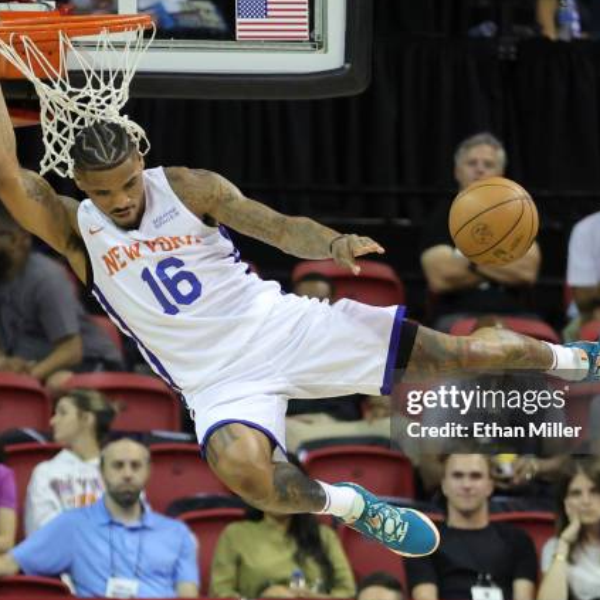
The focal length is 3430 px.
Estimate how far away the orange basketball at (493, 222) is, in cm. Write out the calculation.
Endpoints: (448, 222), (539, 222)
Actual span ≈ 29.1 cm
Span in the image = 539 - 448 = 91 px
Depth = focal length · actual span / span in the image = 3430 · 29.1 / 91 = 1096.8 cm
